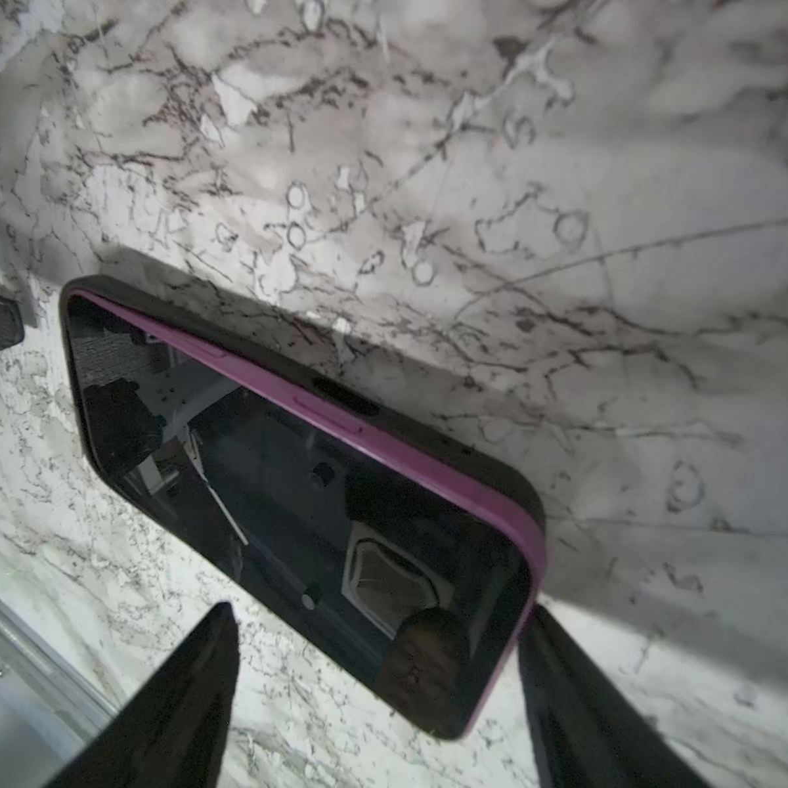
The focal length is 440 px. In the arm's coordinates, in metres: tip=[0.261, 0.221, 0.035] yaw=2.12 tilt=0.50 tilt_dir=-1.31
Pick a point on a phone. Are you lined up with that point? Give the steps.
Phone: pixel (377, 532)
Spot straight below the gripper: (397, 592)
Offset right in the image ≈ -0.006 m
Offset up in the image ≈ 0.014 m
Image right, in the arm's axes = (cos(yaw), sin(yaw)) = (cos(2.12), sin(2.12)) = (-0.522, 0.853)
Image up, in the arm's axes = (-sin(yaw), cos(yaw)) = (-0.853, -0.522)
Move = offset right × image right + offset up × image up = -0.006 × (-0.522, 0.853) + 0.014 × (-0.853, -0.522) = (-0.009, -0.012) m
Goal = tip + move = (0.261, 0.221) + (-0.009, -0.012) = (0.252, 0.209) m
Length of the move = √((-0.009)² + (-0.012)²) = 0.015 m
Lined up (within 0.02 m)? 0.015 < 0.02, so yes
